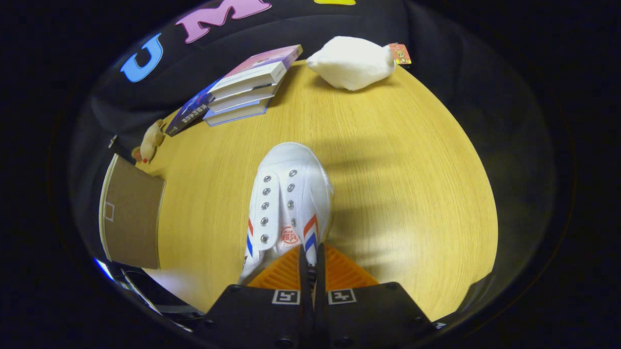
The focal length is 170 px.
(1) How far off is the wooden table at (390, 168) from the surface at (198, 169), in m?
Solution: about 0.353 meters
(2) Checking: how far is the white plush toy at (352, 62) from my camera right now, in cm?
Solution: about 21.5 centimeters
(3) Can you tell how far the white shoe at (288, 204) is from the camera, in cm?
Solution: about 15.1 centimeters
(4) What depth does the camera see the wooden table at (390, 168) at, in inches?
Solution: about 7.7 inches
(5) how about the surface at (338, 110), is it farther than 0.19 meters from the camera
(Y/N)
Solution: Y
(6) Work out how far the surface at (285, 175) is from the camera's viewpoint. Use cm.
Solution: about 16.8 centimeters
